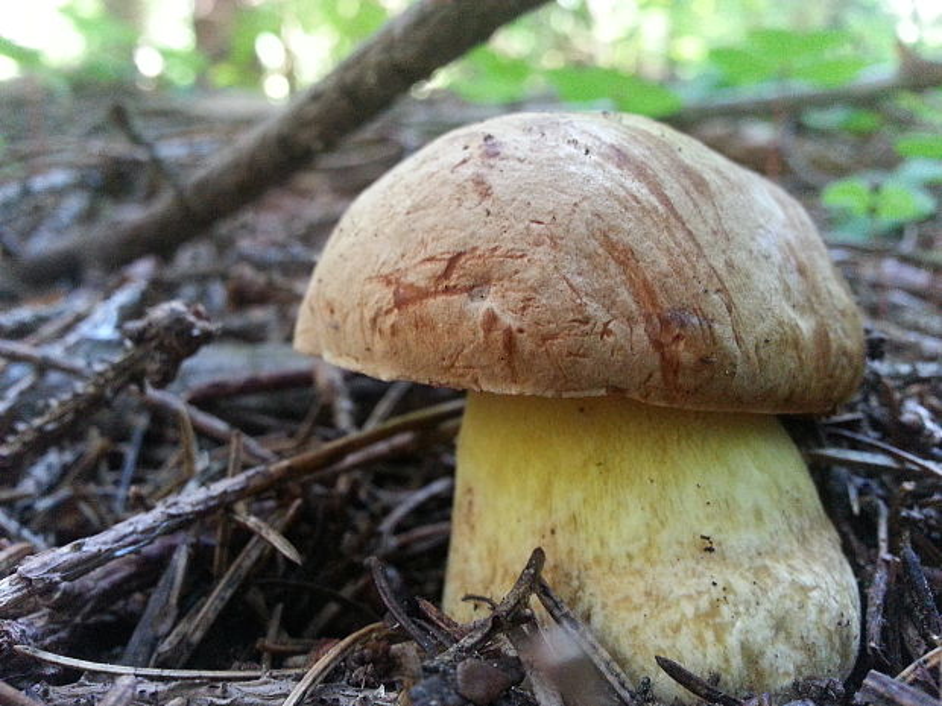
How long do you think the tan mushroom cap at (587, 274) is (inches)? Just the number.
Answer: 3
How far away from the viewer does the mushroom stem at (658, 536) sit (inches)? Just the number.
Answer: 5
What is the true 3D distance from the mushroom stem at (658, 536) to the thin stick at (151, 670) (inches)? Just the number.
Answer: 3
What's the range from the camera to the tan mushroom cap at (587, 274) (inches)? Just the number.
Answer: 5
